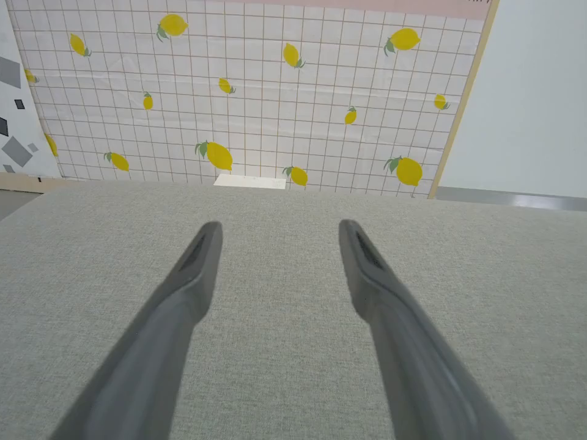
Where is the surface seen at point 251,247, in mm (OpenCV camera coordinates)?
(-44, 27, 304)

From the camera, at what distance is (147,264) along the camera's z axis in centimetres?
27.2

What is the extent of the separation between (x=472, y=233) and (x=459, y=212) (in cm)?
6.0

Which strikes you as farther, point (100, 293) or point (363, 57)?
point (363, 57)

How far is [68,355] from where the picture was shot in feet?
0.637

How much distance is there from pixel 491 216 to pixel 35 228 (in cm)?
57.3

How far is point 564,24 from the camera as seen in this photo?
2.848ft

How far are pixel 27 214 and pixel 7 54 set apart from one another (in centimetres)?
77.9

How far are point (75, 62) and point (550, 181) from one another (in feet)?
5.371

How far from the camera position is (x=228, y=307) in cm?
24.0

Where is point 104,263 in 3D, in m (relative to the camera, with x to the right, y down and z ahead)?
(-0.180, 0.041, 0.271)

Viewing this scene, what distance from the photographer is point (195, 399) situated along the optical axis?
0.182 meters

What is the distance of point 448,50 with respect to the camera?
0.759 m

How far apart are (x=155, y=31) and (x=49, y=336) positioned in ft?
2.634

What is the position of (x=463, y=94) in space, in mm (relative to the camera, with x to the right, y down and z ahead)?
(454, -338, 815)

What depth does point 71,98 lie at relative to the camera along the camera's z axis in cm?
82.2

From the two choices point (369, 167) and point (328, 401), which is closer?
point (328, 401)

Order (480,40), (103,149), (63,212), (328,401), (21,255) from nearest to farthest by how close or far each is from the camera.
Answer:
1. (328,401)
2. (21,255)
3. (63,212)
4. (480,40)
5. (103,149)

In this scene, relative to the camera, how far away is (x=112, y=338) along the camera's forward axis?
0.683 ft

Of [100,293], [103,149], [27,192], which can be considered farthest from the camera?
[27,192]

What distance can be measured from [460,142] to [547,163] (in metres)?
0.339

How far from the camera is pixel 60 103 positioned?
830 mm

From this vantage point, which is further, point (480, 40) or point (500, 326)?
point (480, 40)
